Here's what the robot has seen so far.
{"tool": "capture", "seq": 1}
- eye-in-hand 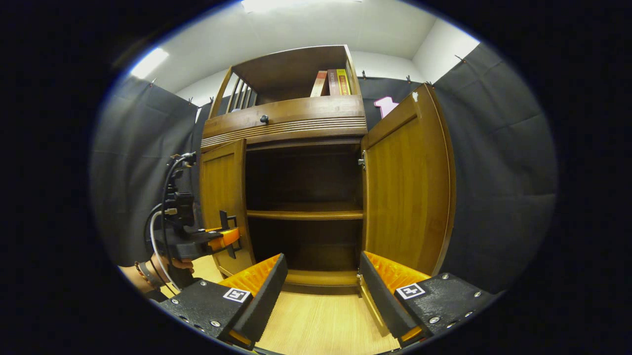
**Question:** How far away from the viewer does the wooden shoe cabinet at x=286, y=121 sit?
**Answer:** ~44.5 cm

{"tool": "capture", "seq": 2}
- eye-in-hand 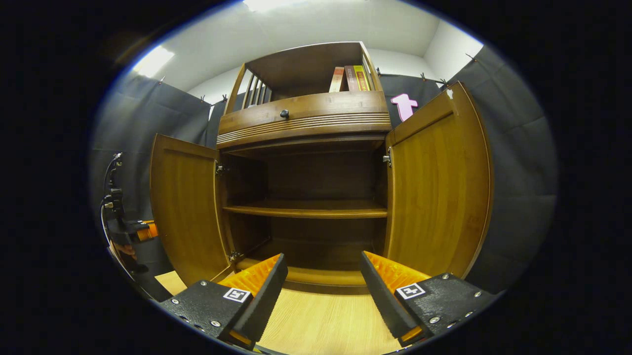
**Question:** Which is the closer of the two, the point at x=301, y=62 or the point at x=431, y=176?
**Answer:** the point at x=431, y=176

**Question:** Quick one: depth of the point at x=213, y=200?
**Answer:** ~48.9 cm

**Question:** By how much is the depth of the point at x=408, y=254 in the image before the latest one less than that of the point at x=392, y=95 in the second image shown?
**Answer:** 70.9 cm

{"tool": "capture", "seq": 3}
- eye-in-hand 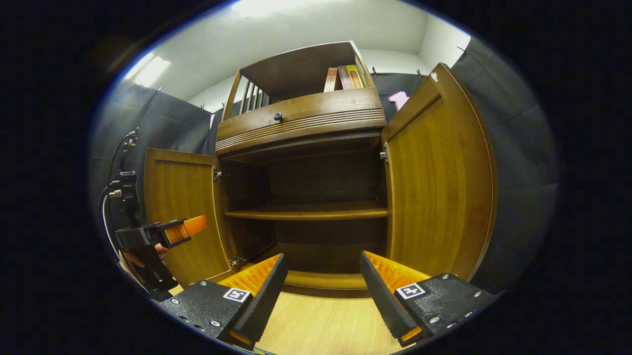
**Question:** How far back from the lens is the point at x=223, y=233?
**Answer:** ~50.9 cm

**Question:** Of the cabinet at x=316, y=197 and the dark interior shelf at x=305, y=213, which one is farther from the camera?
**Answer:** the cabinet

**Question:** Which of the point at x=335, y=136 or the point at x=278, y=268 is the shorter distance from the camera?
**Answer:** the point at x=278, y=268

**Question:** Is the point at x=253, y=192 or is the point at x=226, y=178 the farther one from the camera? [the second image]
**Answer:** the point at x=253, y=192

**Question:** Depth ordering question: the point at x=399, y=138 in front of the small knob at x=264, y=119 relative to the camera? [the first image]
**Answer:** yes

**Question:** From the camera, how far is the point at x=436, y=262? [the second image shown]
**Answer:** ~14.9 cm

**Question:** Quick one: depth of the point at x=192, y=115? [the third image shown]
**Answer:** ~112.2 cm

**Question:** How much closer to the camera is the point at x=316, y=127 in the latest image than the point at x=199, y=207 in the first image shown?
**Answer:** 60.7 cm

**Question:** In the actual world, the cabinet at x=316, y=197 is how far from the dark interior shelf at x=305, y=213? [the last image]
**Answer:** ~34.7 cm

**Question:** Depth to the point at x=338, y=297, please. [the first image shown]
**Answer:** ~46.4 cm

